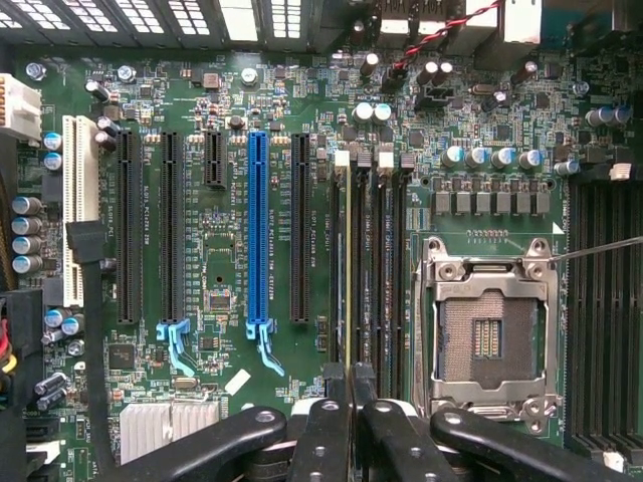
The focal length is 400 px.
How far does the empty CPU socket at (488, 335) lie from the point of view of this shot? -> 20.2 centimeters
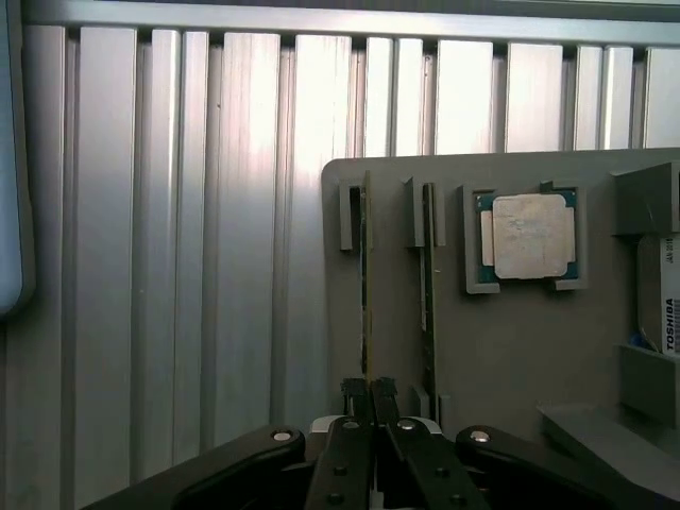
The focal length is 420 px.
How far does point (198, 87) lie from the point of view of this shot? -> 23.3 centimeters
